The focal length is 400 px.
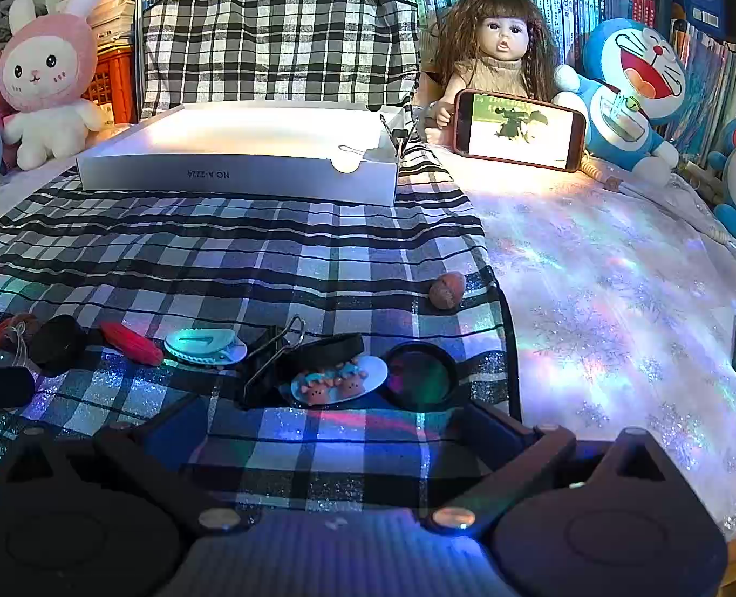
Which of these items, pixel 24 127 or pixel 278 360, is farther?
pixel 24 127

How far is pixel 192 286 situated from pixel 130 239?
0.082m

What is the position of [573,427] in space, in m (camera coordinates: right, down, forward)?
(0.091, 0.056, 0.155)

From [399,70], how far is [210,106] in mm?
256

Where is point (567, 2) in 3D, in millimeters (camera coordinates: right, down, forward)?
(325, -463, 446)

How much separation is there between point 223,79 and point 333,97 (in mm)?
156

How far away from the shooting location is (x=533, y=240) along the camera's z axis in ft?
0.930

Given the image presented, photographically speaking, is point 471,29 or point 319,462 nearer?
point 319,462

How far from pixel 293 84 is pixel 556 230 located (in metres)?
0.383

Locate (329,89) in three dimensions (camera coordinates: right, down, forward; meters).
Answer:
(-0.047, -0.278, 0.484)

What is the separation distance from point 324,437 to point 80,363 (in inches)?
4.96

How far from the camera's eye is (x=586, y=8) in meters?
0.454

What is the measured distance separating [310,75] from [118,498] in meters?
0.539

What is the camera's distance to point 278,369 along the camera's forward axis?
158mm

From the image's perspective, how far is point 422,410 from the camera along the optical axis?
0.527 feet

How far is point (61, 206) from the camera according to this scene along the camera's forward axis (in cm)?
29.3

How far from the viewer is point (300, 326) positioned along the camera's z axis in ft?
0.634

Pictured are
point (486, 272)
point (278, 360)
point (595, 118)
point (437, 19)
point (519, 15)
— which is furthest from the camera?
point (437, 19)

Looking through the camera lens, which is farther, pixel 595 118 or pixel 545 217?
pixel 595 118

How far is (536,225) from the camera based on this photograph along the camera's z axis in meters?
0.302

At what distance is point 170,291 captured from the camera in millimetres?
203

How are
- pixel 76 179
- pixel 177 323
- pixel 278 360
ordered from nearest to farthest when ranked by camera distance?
pixel 278 360, pixel 177 323, pixel 76 179

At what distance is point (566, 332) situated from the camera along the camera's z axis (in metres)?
0.203
